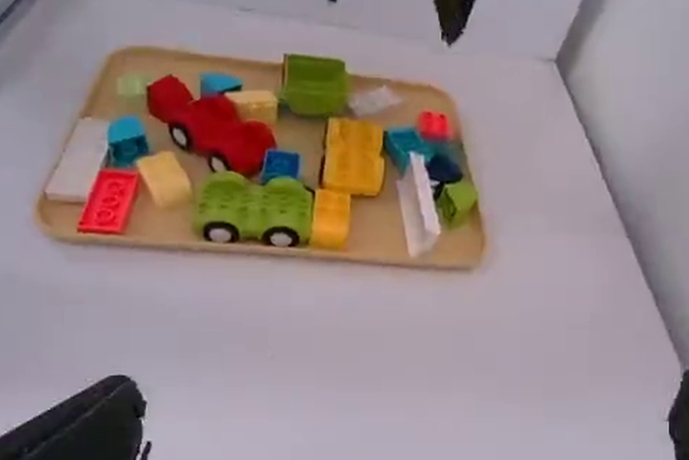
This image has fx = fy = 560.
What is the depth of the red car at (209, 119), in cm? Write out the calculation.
Actual span: about 6.3 cm
Endpoints: (188, 151), (225, 97)
Apparent span = sqrt((225 - 188)^2 + (151 - 97)^2) = 65 px
Depth = focal length * actual span / apparent span = 560 * 6.3 / 65 = 54.3 cm
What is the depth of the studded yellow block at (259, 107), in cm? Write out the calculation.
Actual span: about 3.9 cm
Endpoints: (237, 107), (277, 107)
Apparent span = 277 - 237 = 40 px
Depth = focal length * actual span / apparent span = 560 * 3.9 / 40 = 54.6 cm
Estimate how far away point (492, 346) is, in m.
0.461
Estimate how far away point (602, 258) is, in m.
0.562
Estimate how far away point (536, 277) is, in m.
0.524
